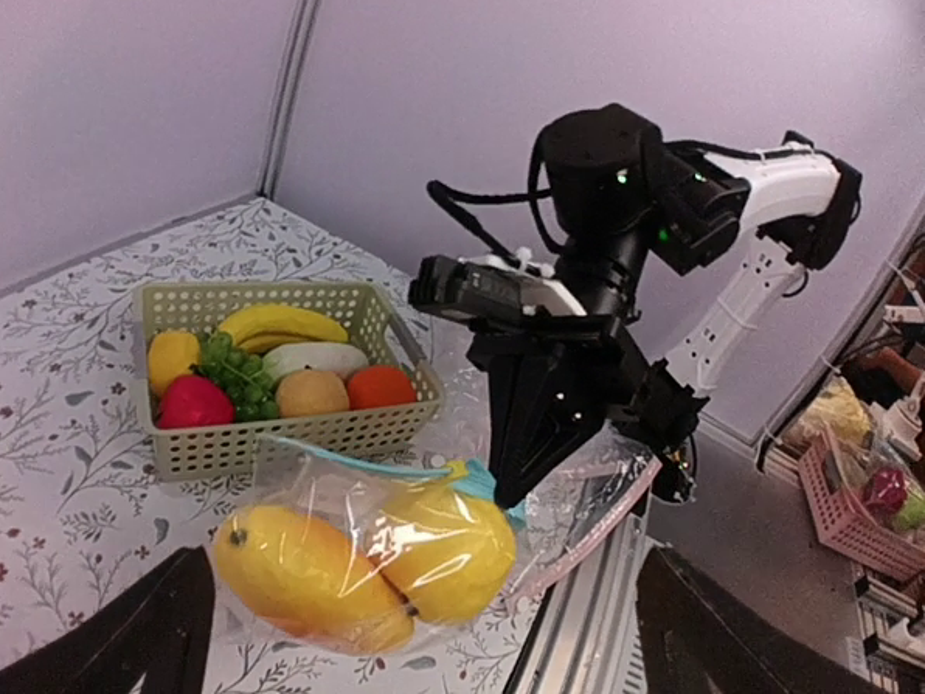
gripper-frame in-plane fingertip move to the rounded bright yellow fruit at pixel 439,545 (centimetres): 0.7 right, 10.0 down
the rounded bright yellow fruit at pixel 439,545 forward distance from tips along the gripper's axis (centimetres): 9.2
